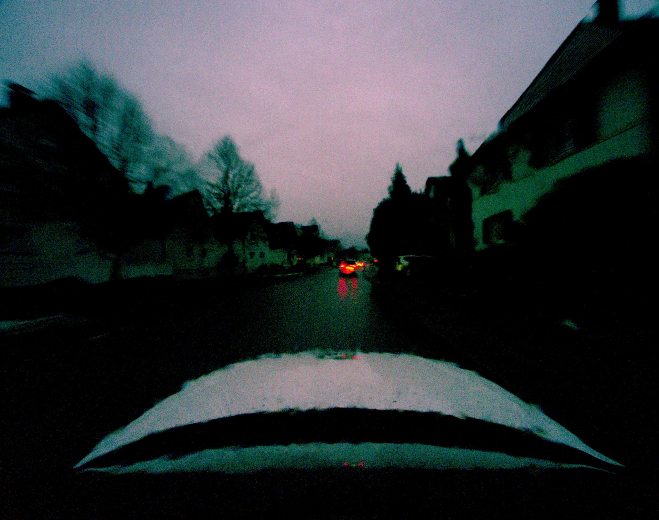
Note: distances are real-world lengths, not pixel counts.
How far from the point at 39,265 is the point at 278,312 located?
1243 cm

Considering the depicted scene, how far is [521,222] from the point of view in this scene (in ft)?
23.6

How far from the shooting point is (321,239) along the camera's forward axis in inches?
2083

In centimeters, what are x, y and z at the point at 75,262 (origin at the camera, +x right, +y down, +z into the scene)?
(-1529, 22, 1460)

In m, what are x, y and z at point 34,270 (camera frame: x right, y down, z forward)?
(-13.36, 0.52, 11.01)

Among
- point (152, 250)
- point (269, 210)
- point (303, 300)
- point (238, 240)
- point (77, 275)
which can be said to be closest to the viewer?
point (303, 300)

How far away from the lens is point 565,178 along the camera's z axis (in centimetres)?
797

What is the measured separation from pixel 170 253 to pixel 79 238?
7400mm

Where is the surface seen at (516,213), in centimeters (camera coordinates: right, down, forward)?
(869, -212, 1174)

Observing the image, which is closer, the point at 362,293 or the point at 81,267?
the point at 362,293

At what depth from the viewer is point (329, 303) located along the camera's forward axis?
8452 mm

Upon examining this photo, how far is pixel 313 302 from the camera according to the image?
8.94 m

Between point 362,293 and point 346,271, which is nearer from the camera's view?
point 362,293

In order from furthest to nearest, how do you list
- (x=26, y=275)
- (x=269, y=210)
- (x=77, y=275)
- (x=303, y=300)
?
(x=269, y=210) > (x=77, y=275) > (x=26, y=275) > (x=303, y=300)

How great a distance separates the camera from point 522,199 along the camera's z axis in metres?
11.3

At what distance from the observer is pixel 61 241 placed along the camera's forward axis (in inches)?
550

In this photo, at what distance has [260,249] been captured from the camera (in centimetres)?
4076

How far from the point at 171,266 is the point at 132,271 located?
3.79m

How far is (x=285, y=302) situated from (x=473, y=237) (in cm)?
1289

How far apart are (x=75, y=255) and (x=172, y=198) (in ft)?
34.5

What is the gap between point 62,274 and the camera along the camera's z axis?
1212cm

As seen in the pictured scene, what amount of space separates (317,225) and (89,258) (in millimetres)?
40045

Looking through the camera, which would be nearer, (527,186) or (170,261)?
(527,186)
